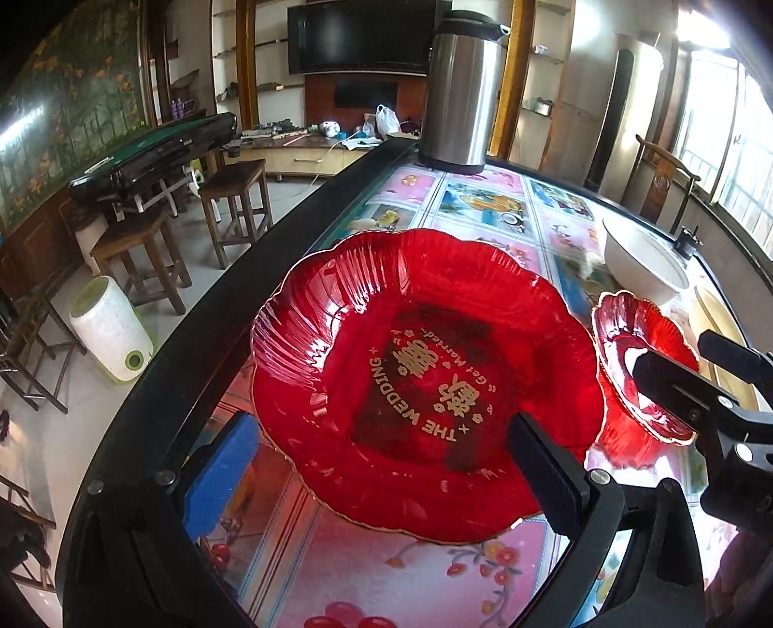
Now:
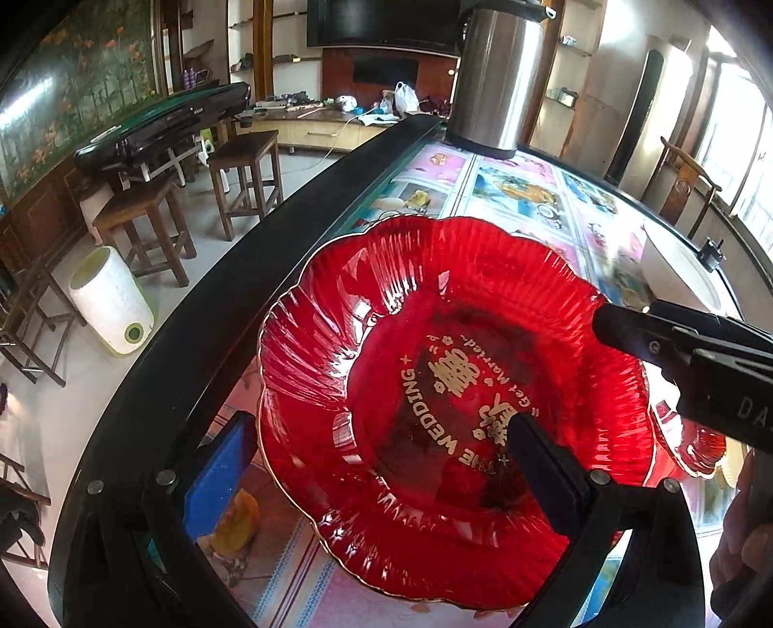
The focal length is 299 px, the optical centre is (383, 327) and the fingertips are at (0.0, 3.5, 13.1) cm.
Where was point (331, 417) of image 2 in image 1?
[310, 397]
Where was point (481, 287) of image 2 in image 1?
[439, 287]
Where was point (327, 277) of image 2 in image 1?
[303, 285]
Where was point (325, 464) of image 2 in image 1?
[304, 432]
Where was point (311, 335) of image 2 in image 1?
[291, 332]
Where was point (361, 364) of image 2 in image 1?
[334, 355]
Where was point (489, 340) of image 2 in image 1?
[447, 331]
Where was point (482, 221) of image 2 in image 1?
[436, 231]
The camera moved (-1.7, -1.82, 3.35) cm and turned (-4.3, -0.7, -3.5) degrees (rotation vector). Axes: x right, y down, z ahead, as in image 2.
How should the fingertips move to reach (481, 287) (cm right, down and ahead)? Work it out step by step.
Same point in image 1: (439, 287)
Lens distortion: too large to triangulate
Depth by eye ≈ 19.3 cm
Right of the camera ≈ 6.6 cm
Down from the camera ≈ -2.8 cm
From the fingertips = (right, down, depth) - fingertips = (6.6, -2.8, 19.3) - (0.0, 3.5, 13.1) = (6.6, -6.3, 6.2) cm
Would closing now pinch that exact spot? no
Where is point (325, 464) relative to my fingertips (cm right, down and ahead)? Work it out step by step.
Same point in image 1: (304, 432)
Lens distortion: too large to triangulate
Depth by eye ≈ 11.4 cm
Right of the camera ≈ -2.4 cm
Down from the camera ≈ 5.7 cm
From the fingertips = (right, down, depth) - fingertips = (-2.4, 5.7, 11.4) - (0.0, 3.5, 13.1) = (-2.4, 2.2, -1.7) cm
Would closing now pinch that exact spot? maybe
